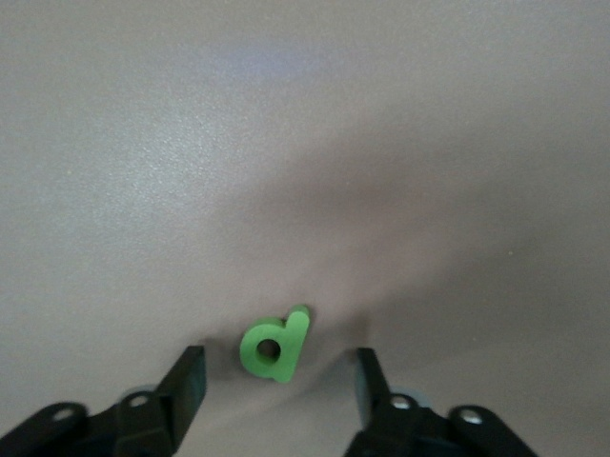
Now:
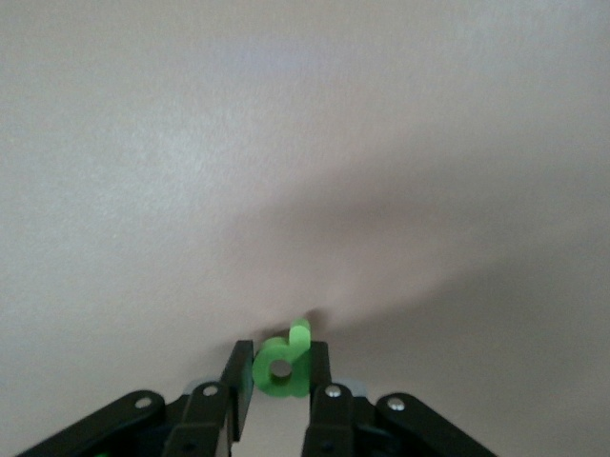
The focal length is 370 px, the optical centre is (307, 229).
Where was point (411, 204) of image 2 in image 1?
[397, 96]
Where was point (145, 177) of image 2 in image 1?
[94, 100]
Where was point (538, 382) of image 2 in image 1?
[563, 289]
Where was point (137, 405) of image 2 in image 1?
on the gripper
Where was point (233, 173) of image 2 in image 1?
[191, 84]
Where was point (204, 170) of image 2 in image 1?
[159, 84]
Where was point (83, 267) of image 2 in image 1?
[39, 211]
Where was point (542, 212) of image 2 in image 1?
[551, 90]
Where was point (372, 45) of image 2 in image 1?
out of view
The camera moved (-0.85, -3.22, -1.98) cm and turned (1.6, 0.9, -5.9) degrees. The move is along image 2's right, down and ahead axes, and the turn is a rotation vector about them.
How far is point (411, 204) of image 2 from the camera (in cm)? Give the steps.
In image 1: (397, 96)
Lens distortion: small
Corrected for the turn = (397, 96) rotated by (-1.6, -0.9, 5.9) degrees = (403, 118)
Parallax in y = 118 - 204 = -86 px
Pixels from centre = 118 - 229 = -111 px
Depth = (focal length · move down - pixels from centre · move ahead) / parallax = (370 · (-3.22) - (-111) · (-1.98)) / (-86) = (-1191.4 - 219.78) / (-86) = -1411.18 / (-86) = 16.4 cm
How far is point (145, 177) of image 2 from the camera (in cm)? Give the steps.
In image 1: (94, 100)
Lens distortion: small
Corrected for the turn = (94, 100) rotated by (-1.6, -0.9, 5.9) degrees = (102, 89)
Parallax in y = 89 - 177 = -88 px
Pixels from centre = 89 - 229 = -140 px
Depth = (focal length · move down - pixels from centre · move ahead) / parallax = (370 · (-3.22) - (-140) · (-1.98)) / (-88) = (-1191.4 - 277.2) / (-88) = -1468.6 / (-88) = 16.7 cm
